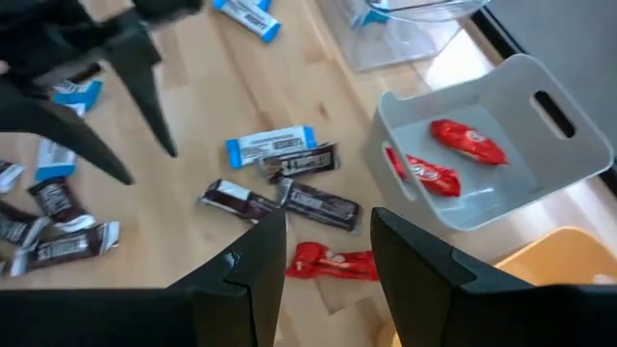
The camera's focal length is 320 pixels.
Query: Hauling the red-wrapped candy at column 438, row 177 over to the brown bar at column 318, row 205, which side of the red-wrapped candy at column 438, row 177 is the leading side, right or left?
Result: left
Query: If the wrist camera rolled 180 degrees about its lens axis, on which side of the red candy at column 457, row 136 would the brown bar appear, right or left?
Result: right
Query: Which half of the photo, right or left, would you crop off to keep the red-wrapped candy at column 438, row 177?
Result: left
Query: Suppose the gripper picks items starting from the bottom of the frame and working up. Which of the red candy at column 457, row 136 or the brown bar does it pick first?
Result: the brown bar
